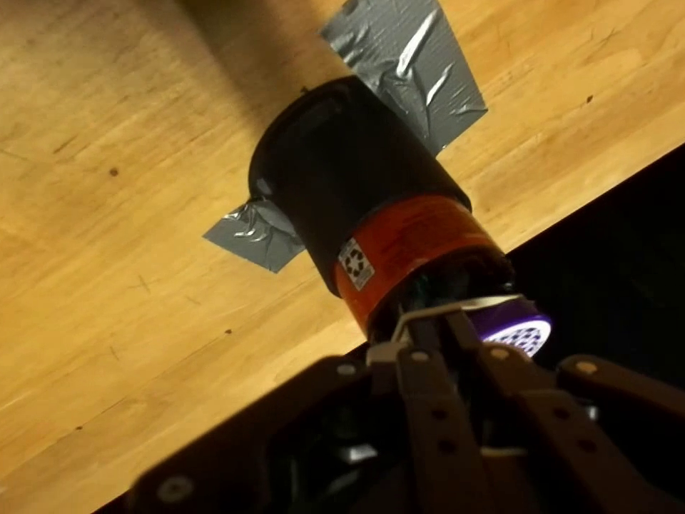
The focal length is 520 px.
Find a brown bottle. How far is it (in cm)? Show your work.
Pixel: (419, 235)
Edges: (337, 290), (487, 234)
Span in the image = √((487 − 337)² + (290 − 234)²) = 160 px
True span ≈ 6.9 cm
Distance from the camera = focal length × true span / span in the image = 520 × 6.9 / 160 = 22.4 cm
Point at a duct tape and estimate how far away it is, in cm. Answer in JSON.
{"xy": [417, 75], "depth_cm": 26.7}
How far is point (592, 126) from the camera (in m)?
0.381
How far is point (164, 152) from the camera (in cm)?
23.8
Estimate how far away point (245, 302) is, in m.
0.359
